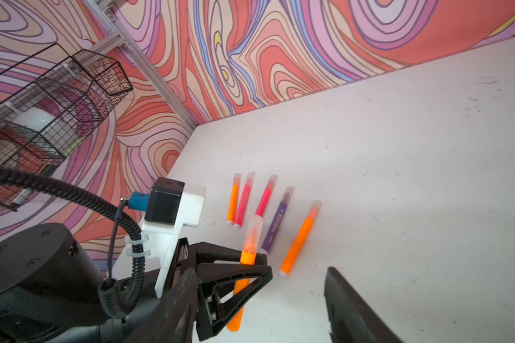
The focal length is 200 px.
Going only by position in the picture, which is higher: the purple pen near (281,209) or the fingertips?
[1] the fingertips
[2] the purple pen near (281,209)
2
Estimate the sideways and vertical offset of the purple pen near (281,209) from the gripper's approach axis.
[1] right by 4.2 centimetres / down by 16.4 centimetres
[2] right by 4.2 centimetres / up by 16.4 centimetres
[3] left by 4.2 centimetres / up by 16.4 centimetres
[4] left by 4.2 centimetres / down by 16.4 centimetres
1
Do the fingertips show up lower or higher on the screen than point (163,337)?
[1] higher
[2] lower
1
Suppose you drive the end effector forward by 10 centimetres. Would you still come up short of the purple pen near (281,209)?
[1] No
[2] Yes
2
